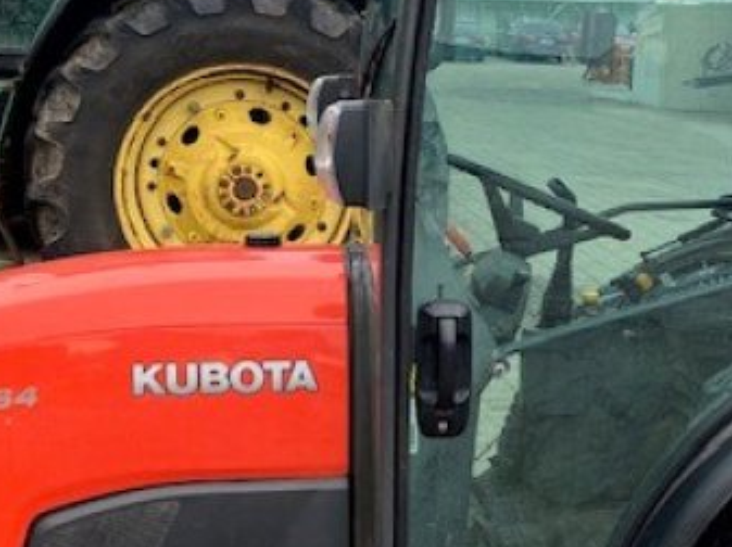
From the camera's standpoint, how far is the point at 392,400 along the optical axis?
6.78 feet

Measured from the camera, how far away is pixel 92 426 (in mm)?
2180

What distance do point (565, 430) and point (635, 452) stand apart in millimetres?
124

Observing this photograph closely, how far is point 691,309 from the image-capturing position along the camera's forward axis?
6.98 ft

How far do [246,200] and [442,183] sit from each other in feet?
11.0

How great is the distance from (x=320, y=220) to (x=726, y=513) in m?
3.31

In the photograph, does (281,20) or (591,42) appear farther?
(281,20)

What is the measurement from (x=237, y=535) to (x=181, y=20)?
10.8ft

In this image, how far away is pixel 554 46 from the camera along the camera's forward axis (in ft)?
6.64

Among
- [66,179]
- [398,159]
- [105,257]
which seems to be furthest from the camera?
[66,179]

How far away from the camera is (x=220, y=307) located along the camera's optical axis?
2.24 m

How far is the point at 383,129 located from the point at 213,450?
595mm

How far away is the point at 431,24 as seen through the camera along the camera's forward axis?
6.50 ft

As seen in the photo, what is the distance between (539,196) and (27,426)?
89 centimetres

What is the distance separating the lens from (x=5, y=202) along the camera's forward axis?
535cm

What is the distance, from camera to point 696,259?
2.13 m

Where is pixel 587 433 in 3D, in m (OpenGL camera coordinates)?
(0.36, -0.26, -2.16)

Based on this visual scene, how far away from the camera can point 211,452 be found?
219 centimetres

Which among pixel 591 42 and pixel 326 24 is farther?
pixel 326 24

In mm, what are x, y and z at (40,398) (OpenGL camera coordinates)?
(-511, -198, -2184)

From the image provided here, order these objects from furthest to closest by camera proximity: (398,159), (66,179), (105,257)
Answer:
(66,179) > (105,257) > (398,159)

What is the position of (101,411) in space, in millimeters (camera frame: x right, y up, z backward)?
(-416, -219, -2176)

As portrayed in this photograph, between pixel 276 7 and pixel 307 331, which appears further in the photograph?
pixel 276 7
